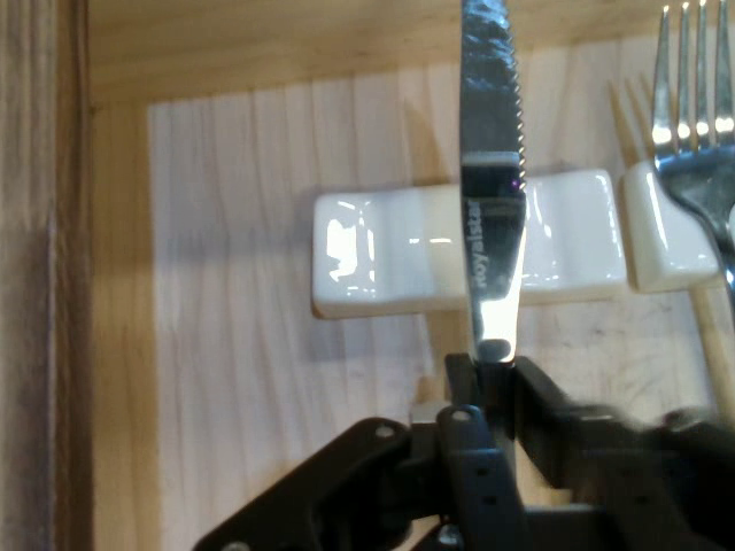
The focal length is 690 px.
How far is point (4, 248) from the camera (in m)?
0.157
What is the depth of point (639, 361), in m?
0.239
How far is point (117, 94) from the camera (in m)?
0.274
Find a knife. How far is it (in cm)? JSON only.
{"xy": [490, 138], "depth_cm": 17.2}
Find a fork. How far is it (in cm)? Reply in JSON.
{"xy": [695, 163], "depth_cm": 22.9}
